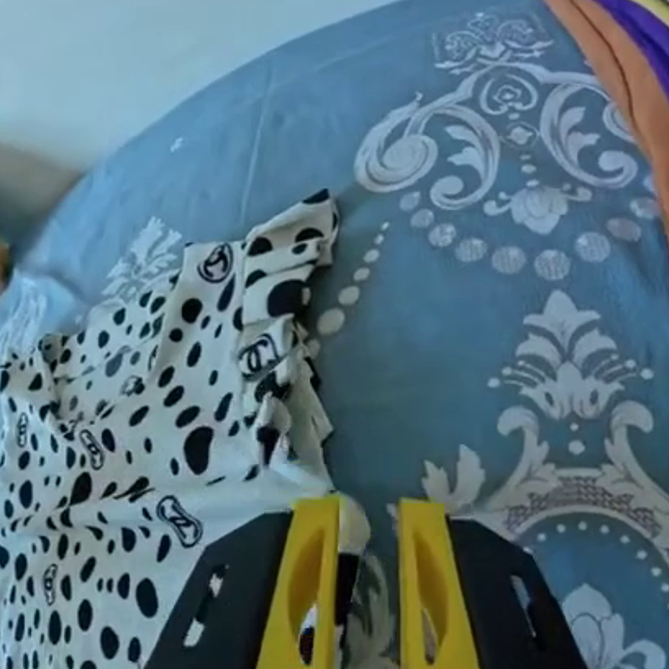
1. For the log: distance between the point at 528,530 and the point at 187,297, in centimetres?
Somewhere around 33.6 centimetres.
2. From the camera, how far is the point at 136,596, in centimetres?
Looks like 29.9 centimetres.
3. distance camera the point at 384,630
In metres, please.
Its depth is about 0.198 metres.
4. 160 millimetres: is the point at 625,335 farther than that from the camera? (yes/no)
yes
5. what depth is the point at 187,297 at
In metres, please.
Maybe 0.410 metres.
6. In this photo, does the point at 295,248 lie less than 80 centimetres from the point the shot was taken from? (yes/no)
yes
